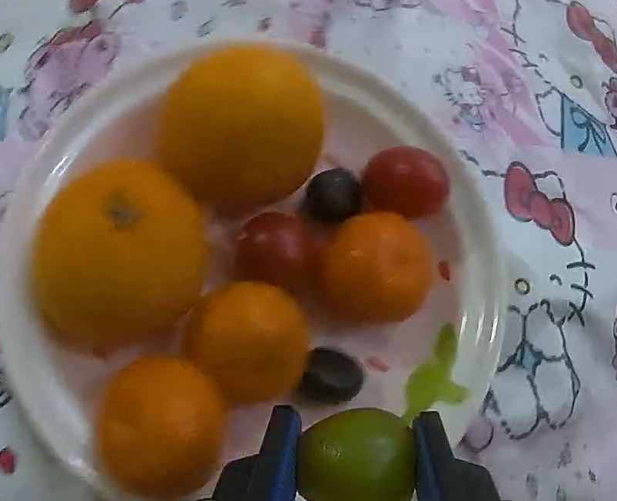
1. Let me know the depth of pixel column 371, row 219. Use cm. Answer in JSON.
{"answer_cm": 17.2}
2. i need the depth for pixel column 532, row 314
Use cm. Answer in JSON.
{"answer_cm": 19.7}
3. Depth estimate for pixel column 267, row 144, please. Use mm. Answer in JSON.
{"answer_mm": 159}
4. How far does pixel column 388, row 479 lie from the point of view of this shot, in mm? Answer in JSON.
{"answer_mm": 98}
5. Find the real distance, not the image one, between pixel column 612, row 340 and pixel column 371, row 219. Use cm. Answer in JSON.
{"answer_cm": 14.8}
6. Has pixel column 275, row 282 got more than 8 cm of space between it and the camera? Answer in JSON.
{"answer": true}
